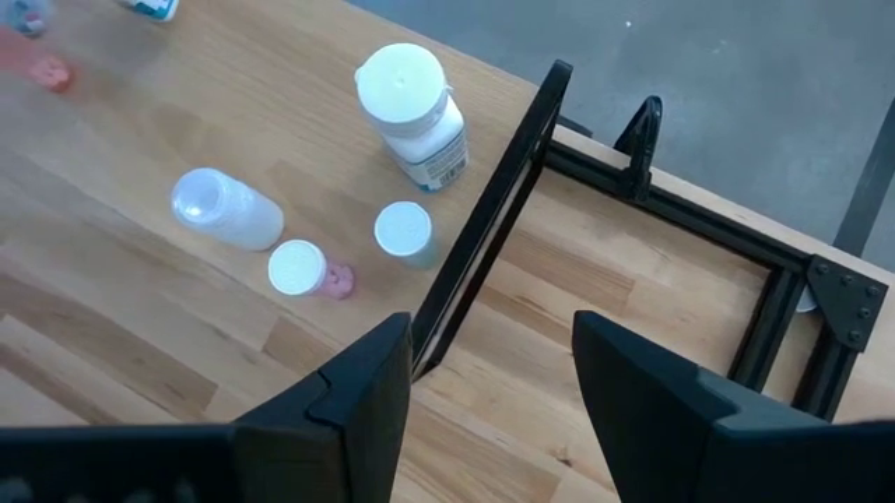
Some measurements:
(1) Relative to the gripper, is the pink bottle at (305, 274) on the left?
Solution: Yes.
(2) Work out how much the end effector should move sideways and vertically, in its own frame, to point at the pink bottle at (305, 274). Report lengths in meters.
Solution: Left: 0.082 m, then down: 0.028 m.
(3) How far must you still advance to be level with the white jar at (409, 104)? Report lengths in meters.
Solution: 0.113 m.
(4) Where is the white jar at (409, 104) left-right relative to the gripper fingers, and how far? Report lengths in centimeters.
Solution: Left: 3.2 cm.
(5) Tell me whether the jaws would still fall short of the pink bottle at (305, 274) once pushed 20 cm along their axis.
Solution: No.
